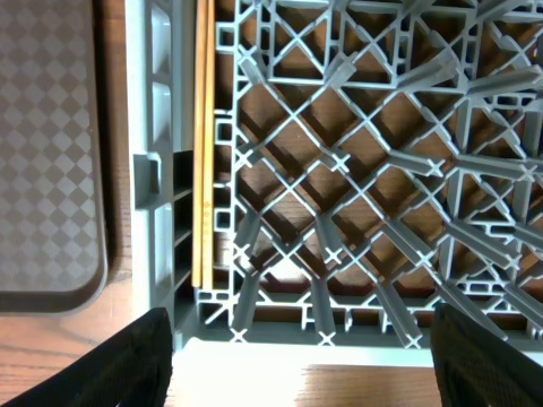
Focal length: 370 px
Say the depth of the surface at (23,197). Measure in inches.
12.1in

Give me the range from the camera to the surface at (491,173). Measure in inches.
9.2in

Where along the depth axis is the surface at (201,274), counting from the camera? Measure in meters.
0.290m

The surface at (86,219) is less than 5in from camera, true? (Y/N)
N

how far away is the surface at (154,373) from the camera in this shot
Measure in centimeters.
8.6cm

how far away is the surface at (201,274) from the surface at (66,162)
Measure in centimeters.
13.8cm

